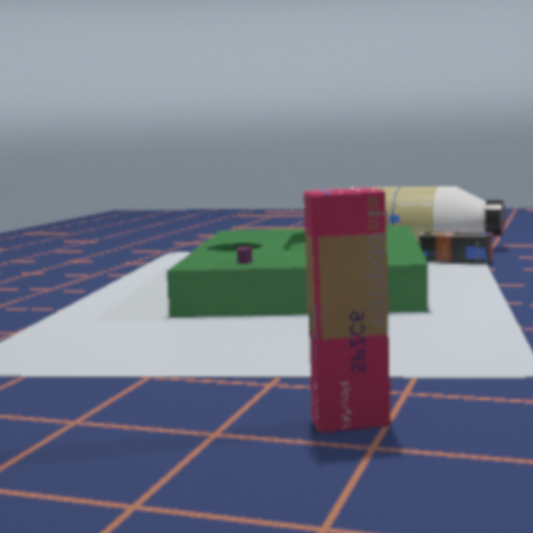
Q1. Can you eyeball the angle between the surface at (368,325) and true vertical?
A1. approx. 0°

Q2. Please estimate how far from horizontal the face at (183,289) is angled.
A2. approx. 90°

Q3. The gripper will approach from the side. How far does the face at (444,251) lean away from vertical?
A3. approx. 0°

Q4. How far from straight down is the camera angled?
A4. approx. 80°

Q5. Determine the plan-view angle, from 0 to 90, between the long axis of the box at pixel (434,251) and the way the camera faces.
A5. approx. 63°

